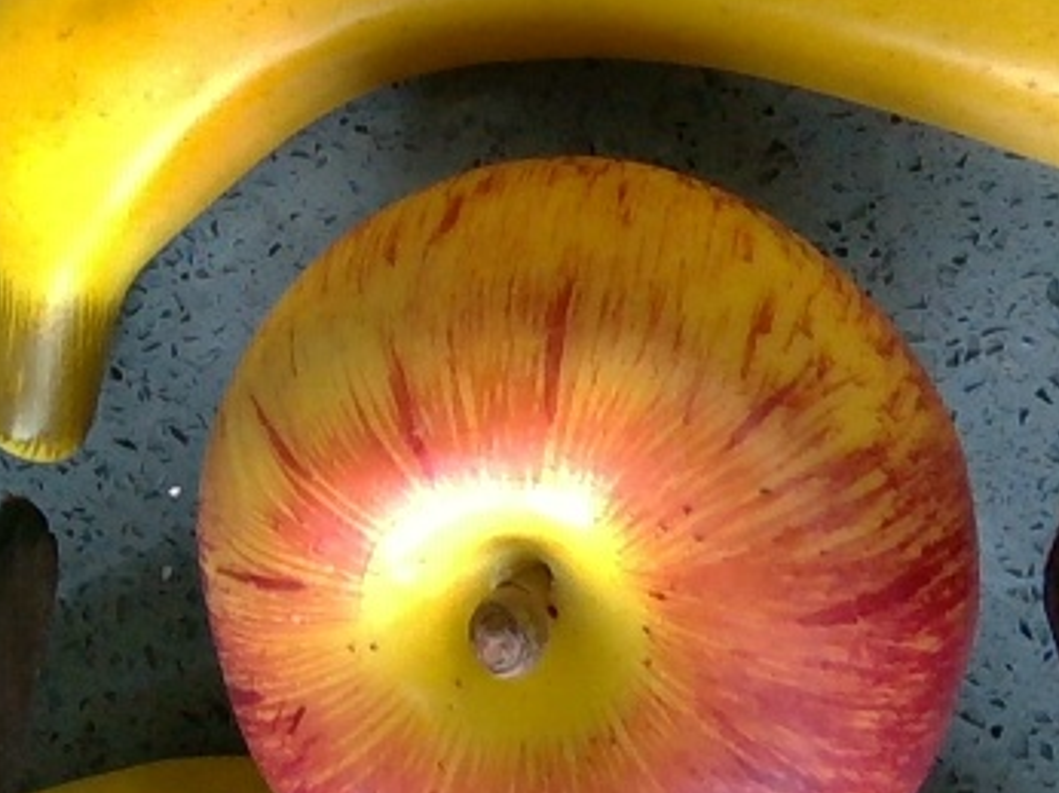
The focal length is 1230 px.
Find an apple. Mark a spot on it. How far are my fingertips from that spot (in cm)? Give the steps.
Where the fingertips would meet: at (533, 545), depth ~ 10.2 cm
Apple: at (589, 543), depth ~ 9.8 cm
Forward = object depth - fingertip depth = 9.8 - 10.2 = -0.4 cm
Right of the fingertips ~ 0.4 cm
Down from the fingertips ~ -0.1 cm
Total distance = sqrt(forward**2 + right**2 + down**2) = sqrt((-0.4)**2 + 0.4**2 + (-0.1)**2) = 0.6 cm
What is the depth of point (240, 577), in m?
0.105
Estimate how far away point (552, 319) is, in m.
0.096
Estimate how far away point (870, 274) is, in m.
0.151
